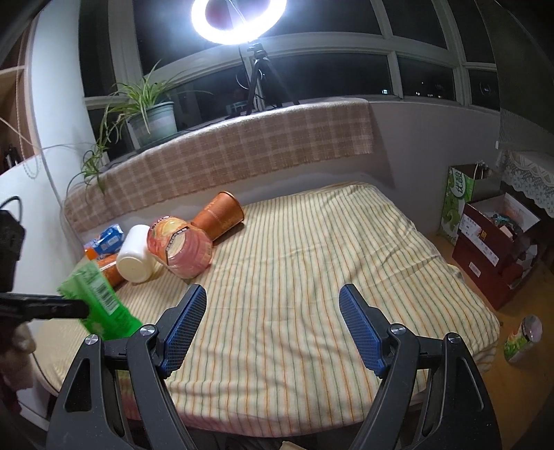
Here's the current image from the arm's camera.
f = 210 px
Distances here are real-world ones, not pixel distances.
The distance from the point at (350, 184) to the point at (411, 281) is 11.8 inches.
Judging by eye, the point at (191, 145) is 16.3 inches from the camera.
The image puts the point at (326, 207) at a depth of 14.8 inches.
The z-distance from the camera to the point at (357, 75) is 37.5 inches.
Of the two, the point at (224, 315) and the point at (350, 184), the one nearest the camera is the point at (224, 315).
